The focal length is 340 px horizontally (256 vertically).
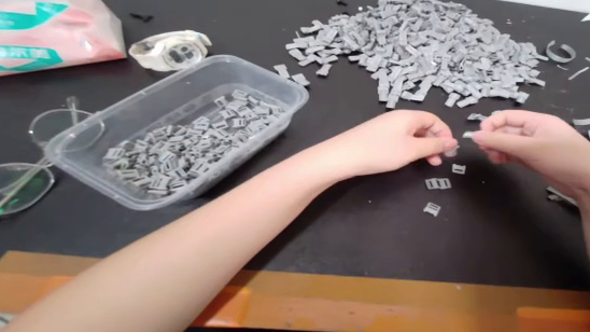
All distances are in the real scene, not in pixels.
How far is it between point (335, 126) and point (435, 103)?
12.2cm

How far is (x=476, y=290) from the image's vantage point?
10.79 inches

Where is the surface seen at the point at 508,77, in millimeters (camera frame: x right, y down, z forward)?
(264, -143, 359)

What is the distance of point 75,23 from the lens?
1.270ft

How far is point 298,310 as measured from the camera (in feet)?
0.95

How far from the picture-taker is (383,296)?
0.28 meters

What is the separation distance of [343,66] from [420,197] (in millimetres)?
229

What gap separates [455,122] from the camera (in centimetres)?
34.6

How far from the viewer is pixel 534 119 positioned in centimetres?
24.5

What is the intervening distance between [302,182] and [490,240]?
0.19 meters

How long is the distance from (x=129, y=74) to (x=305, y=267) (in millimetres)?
330

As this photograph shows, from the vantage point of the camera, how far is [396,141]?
25.2 cm

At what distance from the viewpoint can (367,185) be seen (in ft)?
1.07

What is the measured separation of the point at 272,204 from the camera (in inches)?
9.94

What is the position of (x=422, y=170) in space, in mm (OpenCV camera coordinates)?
(124, 9, 325)

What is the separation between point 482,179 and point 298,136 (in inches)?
7.80

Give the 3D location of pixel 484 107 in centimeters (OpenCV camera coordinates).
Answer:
(22.0, -8.6, 35.3)

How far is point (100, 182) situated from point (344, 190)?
17.9 cm
